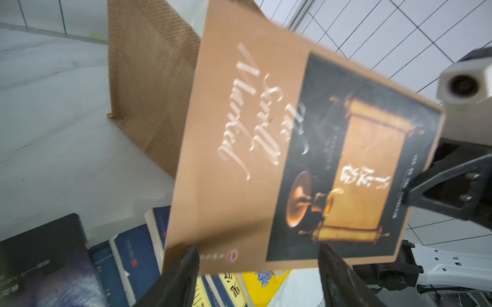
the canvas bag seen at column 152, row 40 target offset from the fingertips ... left: 4.3 inches, up: 4.2 inches and forward: 6.1 inches
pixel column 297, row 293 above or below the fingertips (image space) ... below
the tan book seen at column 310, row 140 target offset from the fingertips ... right: 1.4 inches, up: 1.8 inches and forward: 1.7 inches
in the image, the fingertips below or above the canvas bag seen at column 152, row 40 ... below
